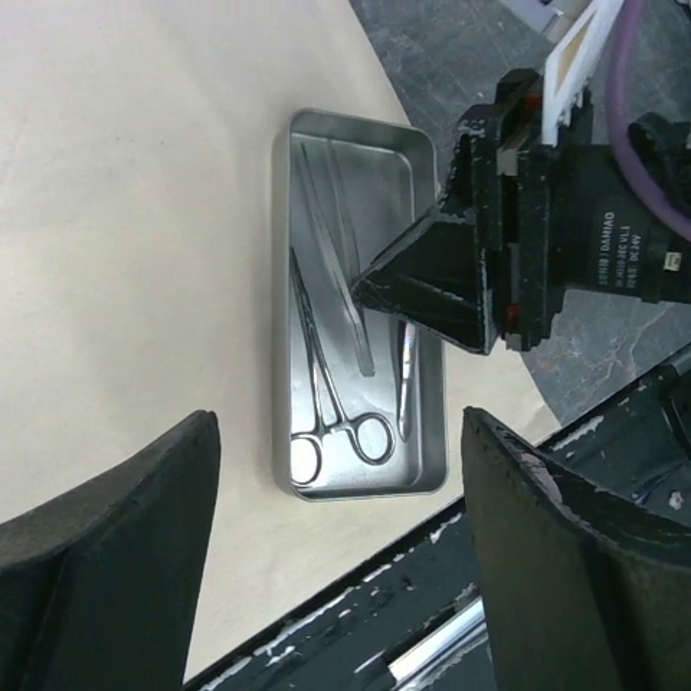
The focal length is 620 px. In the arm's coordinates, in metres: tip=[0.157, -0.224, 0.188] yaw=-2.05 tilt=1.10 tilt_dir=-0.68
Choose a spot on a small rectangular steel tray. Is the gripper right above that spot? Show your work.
Small rectangular steel tray: at (376, 151)
Where the gripper would land: (210, 444)
Offset right in the image: about 0.089 m
Offset up in the image: about 0.170 m
Image right, in the arm's axes = (cos(yaw), sin(yaw)) = (cos(-2.05), sin(-2.05)) = (-0.461, -0.887)
Image up, in the arm's axes = (-sin(yaw), cos(yaw)) = (0.887, -0.461)
Move = offset right * image right + offset up * image up = 0.089 * (-0.461, -0.887) + 0.170 * (0.887, -0.461) = (0.110, -0.157) m
Goal = tip + move = (0.157, -0.224) + (0.110, -0.157) = (0.267, -0.381) m
Length of the move = sqrt(0.110^2 + (-0.157)^2) = 0.192 m
Lined up (within 0.02 m)? 0.192 >= 0.02, so no
